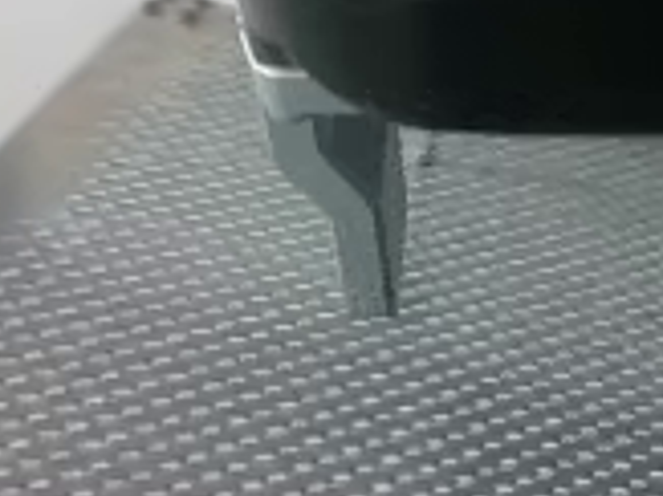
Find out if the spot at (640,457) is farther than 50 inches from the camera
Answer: no
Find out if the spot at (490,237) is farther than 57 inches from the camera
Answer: no
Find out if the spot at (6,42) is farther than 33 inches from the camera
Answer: yes
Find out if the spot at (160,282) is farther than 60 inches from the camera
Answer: no
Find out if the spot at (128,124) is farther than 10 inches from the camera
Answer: yes
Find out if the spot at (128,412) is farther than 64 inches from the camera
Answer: no
